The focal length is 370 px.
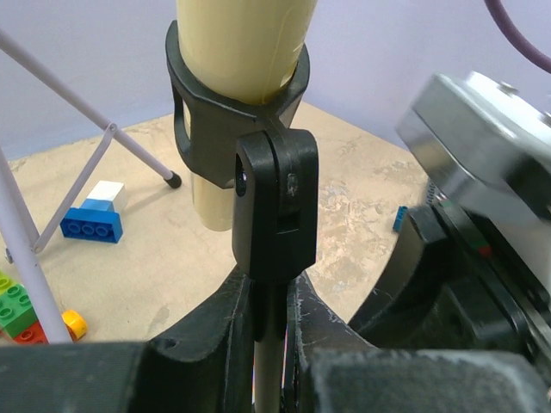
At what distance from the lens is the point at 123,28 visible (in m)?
0.609

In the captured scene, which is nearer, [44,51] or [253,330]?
[253,330]

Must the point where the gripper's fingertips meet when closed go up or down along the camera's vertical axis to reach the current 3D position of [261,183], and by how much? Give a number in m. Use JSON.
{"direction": "up", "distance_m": 0.031}

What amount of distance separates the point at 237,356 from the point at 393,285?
0.335ft

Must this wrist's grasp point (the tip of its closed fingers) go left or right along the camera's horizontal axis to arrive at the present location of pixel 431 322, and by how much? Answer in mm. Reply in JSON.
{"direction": "right", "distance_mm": 62}

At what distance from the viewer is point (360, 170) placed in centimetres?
63.0

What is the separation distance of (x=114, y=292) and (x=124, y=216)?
4.82 inches

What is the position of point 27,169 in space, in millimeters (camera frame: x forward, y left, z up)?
(544, 357, 52)

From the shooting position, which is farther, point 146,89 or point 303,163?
point 146,89

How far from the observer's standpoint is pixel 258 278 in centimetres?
9.8

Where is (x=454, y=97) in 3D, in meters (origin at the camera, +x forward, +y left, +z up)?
(0.102, -0.050, 0.031)

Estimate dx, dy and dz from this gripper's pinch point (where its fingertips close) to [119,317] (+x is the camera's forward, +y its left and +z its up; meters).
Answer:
(0.223, 0.153, -0.085)

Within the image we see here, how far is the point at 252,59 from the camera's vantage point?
8.9 centimetres

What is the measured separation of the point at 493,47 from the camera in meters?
0.552

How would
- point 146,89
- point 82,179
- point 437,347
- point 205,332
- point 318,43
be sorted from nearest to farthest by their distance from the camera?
point 205,332 < point 437,347 < point 82,179 < point 146,89 < point 318,43

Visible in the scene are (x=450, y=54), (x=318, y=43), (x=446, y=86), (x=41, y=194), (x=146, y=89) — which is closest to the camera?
(x=446, y=86)

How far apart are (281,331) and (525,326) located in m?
0.078

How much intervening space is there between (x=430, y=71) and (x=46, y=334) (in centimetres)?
65.6

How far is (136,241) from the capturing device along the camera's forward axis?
0.454 meters

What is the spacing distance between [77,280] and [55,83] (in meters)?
0.199

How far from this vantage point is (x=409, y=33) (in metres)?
0.633

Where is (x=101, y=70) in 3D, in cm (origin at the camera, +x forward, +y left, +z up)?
(61.4, 28.4, 22.3)

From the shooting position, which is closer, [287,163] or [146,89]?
[287,163]

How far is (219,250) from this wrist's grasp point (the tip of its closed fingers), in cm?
31.4

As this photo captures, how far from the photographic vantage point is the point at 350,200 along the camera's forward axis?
1.843ft

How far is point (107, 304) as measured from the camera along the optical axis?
382 millimetres
